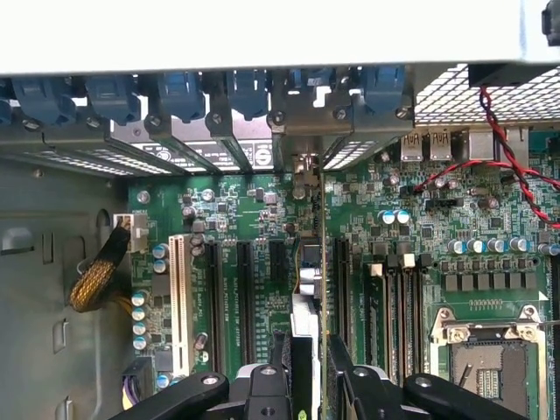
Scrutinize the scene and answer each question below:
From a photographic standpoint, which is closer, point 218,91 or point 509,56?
point 509,56

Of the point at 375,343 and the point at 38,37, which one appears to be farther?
the point at 375,343

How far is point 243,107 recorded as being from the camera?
104 millimetres

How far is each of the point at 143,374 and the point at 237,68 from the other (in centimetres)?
20.2

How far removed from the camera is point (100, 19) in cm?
7.0

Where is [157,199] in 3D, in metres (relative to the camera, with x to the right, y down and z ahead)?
(-0.079, -0.010, 0.222)

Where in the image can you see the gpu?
(305, 301)

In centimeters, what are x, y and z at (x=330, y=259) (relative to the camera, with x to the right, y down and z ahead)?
(3.3, 2.9, 22.2)

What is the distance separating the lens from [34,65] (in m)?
0.071

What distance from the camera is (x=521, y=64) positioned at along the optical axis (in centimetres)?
7.5

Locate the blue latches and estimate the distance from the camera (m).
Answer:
[178, 92], 0.100 m

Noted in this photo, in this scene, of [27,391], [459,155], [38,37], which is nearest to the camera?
[38,37]

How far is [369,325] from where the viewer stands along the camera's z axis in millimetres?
223

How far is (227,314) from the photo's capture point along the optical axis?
0.222 m

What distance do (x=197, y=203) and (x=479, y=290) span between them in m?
0.188

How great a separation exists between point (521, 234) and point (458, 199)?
0.160 ft

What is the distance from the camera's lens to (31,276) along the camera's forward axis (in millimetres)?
144

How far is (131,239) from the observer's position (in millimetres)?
196

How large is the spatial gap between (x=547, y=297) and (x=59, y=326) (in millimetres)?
287
